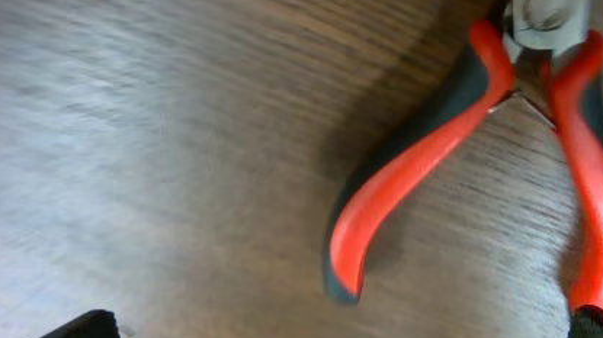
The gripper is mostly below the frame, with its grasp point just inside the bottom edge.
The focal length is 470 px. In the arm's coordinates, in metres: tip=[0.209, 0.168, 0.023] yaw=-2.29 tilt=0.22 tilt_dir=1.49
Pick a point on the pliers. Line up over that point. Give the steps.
Pliers: at (541, 25)
Going straight down, the gripper lands at: (358, 260)
Gap right in the picture ~ 0.029 m
Gap up in the picture ~ 0.058 m
Picture right, in the arm's axes = (cos(yaw), sin(yaw)) = (cos(-2.29), sin(-2.29)) = (-0.659, -0.752)
Picture up, in the arm's axes = (-sin(yaw), cos(yaw)) = (0.752, -0.659)
Move = gap right * picture right + gap up * picture up = 0.029 * (-0.659, -0.752) + 0.058 * (0.752, -0.659) = (0.025, -0.060) m
Goal = tip + move = (0.209, 0.168) + (0.025, -0.060) = (0.234, 0.108) m
Distance to move = sqrt(0.025**2 + (-0.060)**2) = 0.065 m
Lined up to begin with (within 0.02 m)? 0.065 >= 0.02, so no
